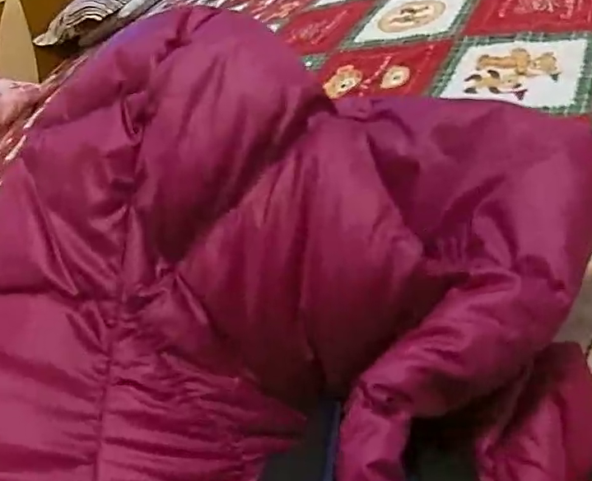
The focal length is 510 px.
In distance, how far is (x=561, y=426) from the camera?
0.334 feet

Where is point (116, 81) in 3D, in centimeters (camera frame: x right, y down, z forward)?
(-5.9, -5.2, 15.1)

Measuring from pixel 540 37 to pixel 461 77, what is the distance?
5.7 cm

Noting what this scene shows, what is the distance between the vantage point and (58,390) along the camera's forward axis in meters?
0.14

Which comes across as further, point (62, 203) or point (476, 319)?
point (62, 203)

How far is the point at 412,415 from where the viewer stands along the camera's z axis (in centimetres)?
9.5

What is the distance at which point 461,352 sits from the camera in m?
0.10

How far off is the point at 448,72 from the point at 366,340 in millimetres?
204

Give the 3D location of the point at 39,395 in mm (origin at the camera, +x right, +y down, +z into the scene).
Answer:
(-80, 45, 137)

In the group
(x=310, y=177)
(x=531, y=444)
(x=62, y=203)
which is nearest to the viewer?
(x=531, y=444)

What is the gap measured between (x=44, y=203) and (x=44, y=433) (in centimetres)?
7.3

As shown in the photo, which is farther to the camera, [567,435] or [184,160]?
[184,160]

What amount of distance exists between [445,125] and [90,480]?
0.14 m

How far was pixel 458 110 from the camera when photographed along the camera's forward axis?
0.14 m

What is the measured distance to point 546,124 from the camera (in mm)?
127

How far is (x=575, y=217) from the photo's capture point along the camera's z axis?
0.11 m

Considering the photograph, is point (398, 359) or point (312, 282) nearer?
point (398, 359)

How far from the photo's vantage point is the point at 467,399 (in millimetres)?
98

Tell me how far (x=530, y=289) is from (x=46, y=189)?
147 mm

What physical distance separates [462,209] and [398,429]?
5.8cm

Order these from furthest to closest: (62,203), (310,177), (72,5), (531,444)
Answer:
(72,5) > (62,203) > (310,177) > (531,444)

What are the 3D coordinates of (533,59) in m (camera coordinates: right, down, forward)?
(0.124, -0.101, 0.239)

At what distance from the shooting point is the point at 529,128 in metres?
0.13
